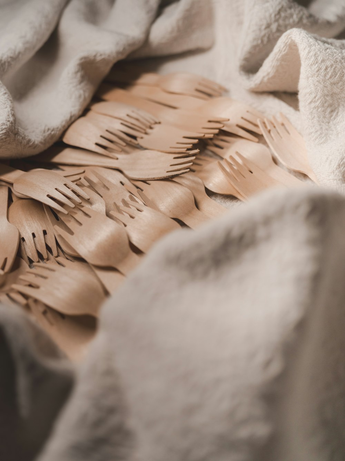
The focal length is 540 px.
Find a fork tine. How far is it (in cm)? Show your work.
Location: (41, 244)
Opposite edges: (38, 233), (45, 259)
Size in pixels = √((45 - 38)² + (259 - 233)²) = 27 px
Actual size ≈ 1.8 cm
Depth = focal length · actual size / size in pixels = 540 · 1.8 / 27 = 36.0 cm
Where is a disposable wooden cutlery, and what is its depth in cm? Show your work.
Location: (124, 161)
Opposite edges: (31, 157), (190, 165)
Size in pixels = √((190 - 31)² + (165 - 157)²) = 159 px
Actual size ≈ 12.1 cm
Depth = focal length · actual size / size in pixels = 540 · 12.1 / 159 = 41.1 cm
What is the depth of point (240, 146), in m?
0.42
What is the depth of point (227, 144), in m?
0.43
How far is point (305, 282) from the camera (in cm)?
25.9
